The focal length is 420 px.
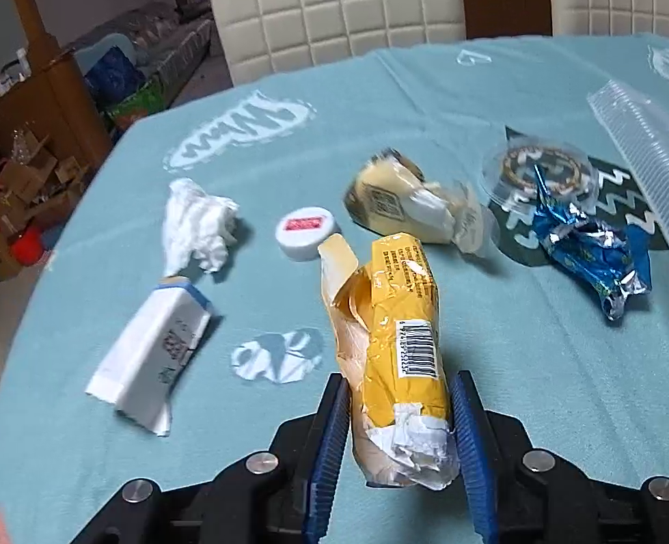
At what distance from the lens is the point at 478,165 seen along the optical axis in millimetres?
292

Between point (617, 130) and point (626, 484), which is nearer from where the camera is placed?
point (626, 484)

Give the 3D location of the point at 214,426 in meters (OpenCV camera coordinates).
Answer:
(-0.061, 0.075, 0.193)

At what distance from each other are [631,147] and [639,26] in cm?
76.3

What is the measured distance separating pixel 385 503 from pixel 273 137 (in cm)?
33.6

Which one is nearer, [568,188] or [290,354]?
[290,354]

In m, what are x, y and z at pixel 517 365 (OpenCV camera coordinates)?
(0.084, 0.044, 0.178)

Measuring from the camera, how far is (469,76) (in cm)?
41.3

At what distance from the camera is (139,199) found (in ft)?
1.23

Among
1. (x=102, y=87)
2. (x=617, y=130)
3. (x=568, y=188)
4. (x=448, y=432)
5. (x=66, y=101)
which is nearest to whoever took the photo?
(x=448, y=432)

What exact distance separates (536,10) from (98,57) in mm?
2551

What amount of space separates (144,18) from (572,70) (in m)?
5.08

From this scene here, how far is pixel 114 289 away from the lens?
288 mm

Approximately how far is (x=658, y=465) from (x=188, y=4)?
6.19m

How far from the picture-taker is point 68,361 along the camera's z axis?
0.815ft

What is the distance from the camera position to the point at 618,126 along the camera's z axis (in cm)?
17.6

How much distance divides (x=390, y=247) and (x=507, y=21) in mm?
2030

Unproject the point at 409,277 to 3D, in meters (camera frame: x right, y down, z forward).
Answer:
(0.025, 0.002, 0.140)

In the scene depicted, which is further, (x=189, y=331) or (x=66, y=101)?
(x=66, y=101)

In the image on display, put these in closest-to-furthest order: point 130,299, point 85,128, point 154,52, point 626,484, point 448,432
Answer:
point 448,432 < point 626,484 < point 130,299 < point 85,128 < point 154,52

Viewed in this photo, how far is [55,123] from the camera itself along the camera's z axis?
5.771 ft

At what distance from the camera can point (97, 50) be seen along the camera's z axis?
83.28 inches

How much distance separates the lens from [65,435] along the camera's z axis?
0.21m
